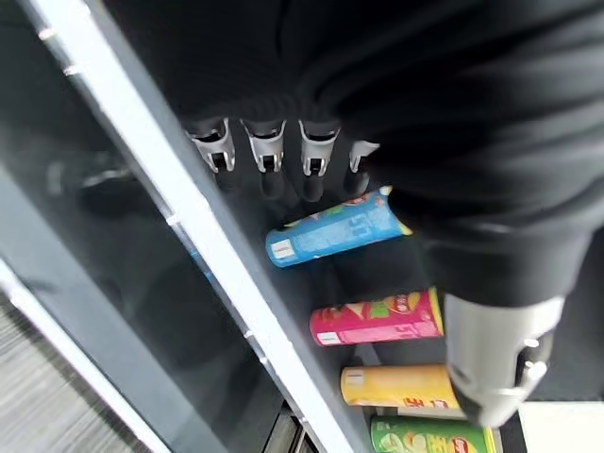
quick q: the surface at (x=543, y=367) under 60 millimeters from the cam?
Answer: Nope.
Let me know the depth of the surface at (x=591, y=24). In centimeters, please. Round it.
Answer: 4 centimeters.
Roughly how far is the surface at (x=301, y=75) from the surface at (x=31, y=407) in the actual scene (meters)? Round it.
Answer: 0.81 meters.
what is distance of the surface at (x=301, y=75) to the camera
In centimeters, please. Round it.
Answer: 6 centimeters.
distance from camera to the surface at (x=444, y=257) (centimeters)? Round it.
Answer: 8 centimeters.
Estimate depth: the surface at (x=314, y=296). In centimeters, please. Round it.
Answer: 51 centimeters.
